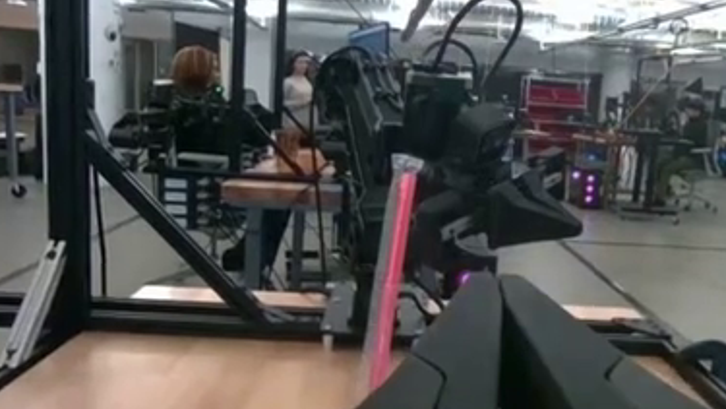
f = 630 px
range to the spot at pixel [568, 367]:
68 mm
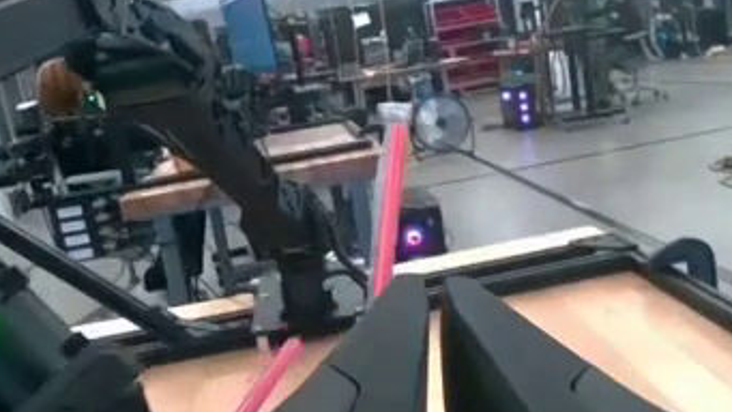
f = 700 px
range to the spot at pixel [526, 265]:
840 mm
